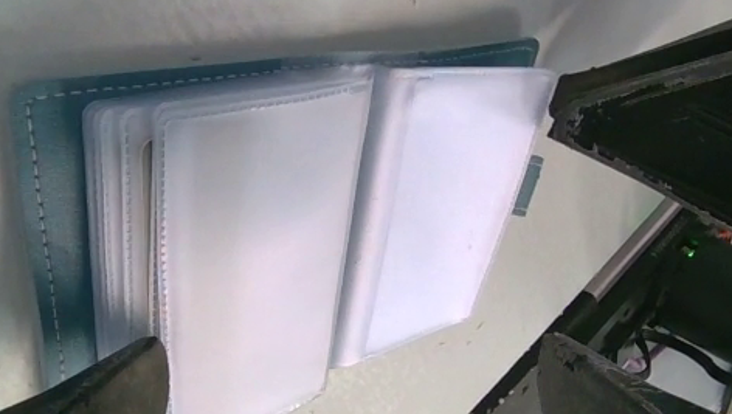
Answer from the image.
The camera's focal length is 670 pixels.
I need to know: is the spot at pixel (376,51) nearer the camera than the spot at pixel (372,391) is?
Options: Yes | No
=> Yes
Depth estimate for the spot at pixel (368,282), please.
Options: 32.5 centimeters | 6.7 centimeters | 19.2 centimeters | 11.3 centimeters
=> 19.2 centimeters
What's farther from the viewpoint: the spot at pixel (557,349) or the spot at pixel (537,110)?
Options: the spot at pixel (557,349) | the spot at pixel (537,110)
=> the spot at pixel (537,110)
The spot at pixel (48,84) closer than 30 centimeters to the lens?
Options: No | Yes
=> Yes
Tell me the distance between the camera and the spot at pixel (692,151).
Options: 31.0 centimeters | 12.2 centimeters | 19.5 centimeters
=> 19.5 centimeters
